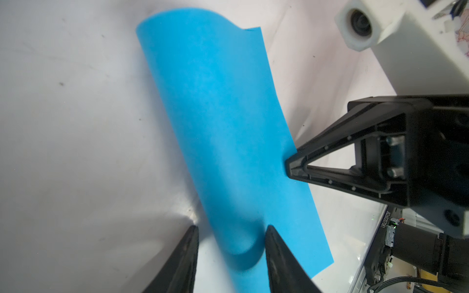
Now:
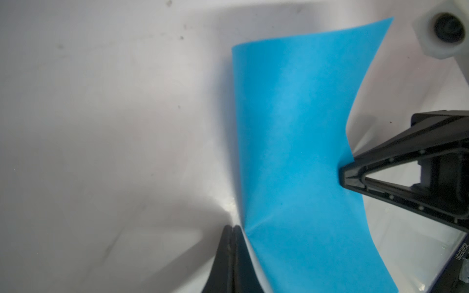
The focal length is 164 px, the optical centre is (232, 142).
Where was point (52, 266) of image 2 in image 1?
out of view
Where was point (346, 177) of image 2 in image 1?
moved
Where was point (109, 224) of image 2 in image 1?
out of view
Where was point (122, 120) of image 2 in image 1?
out of view
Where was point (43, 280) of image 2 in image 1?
out of view
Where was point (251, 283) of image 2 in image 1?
on the gripper
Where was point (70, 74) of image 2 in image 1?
out of view
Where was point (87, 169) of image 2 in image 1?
out of view
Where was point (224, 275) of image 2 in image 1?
on the gripper
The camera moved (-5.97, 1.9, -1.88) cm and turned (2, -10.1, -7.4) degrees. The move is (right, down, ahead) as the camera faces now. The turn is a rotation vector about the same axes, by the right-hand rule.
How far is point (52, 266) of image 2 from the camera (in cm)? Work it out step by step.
In image 1: out of view, so can't triangulate
Estimated depth ≈ 6.6 cm
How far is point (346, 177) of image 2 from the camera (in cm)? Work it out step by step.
In image 1: it moved, so can't triangulate
Estimated depth ≈ 12.3 cm
